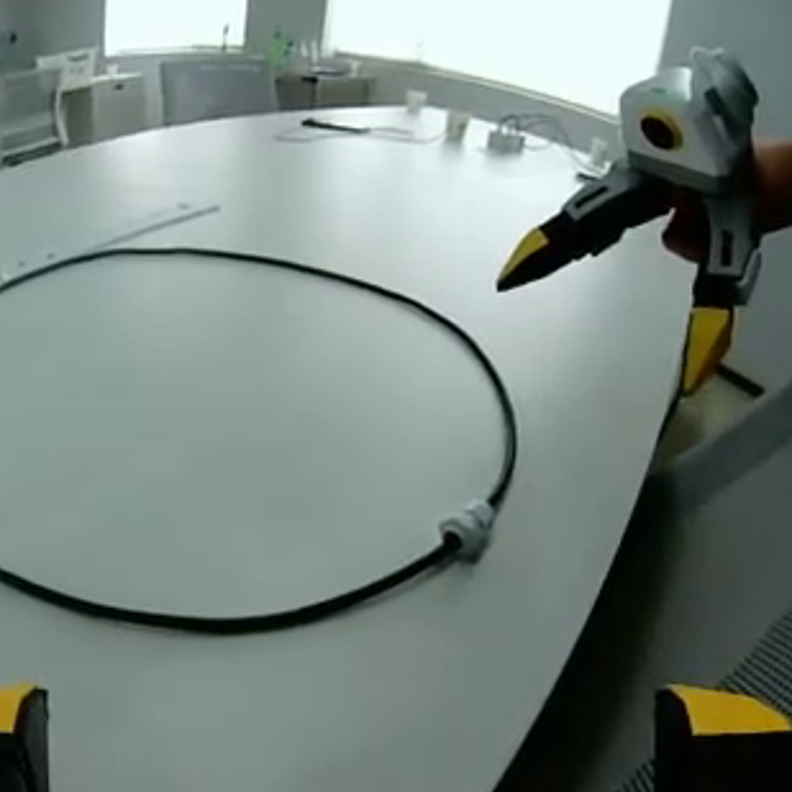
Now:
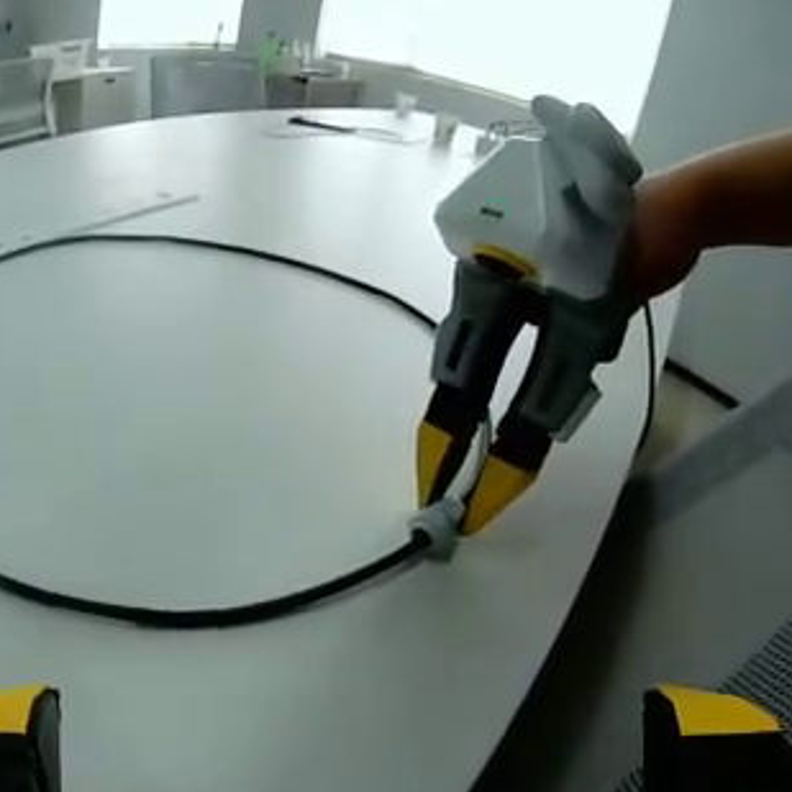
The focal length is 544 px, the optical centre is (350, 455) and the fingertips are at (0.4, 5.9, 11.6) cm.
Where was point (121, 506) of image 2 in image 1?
[158, 518]
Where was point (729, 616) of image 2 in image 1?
[746, 607]
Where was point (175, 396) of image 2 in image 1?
[205, 409]
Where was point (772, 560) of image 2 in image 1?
[790, 551]
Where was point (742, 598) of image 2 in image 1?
[759, 589]
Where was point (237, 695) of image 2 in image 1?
[271, 701]
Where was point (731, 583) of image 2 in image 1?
[750, 574]
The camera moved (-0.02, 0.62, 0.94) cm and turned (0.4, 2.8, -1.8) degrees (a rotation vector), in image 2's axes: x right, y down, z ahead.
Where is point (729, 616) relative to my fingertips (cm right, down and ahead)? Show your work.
Match in image 1: (746, 607)
Lens distortion: too large to triangulate
Estimated depth ≈ 22.1 cm
Right of the camera ≈ 19.5 cm
Down from the camera ≈ 8.3 cm
From the fingertips = (right, down, depth) − fingertips = (19.5, 8.3, 22.1) − (0.4, 5.9, 11.6) = (19.1, 2.4, 10.5) cm
Would closing now pinch that exact spot? no
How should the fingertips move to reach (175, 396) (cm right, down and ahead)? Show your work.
Match in image 1: (205, 409)
Lens distortion: too large to triangulate
Estimated depth ≈ 32.8 cm
Right of the camera ≈ -11.0 cm
Down from the camera ≈ -3.7 cm
From the fingertips = (right, down, depth) − fingertips = (-11.0, -3.7, 32.8) − (0.4, 5.9, 11.6) = (-11.4, -9.6, 21.2) cm
Would closing now pinch that exact spot? no
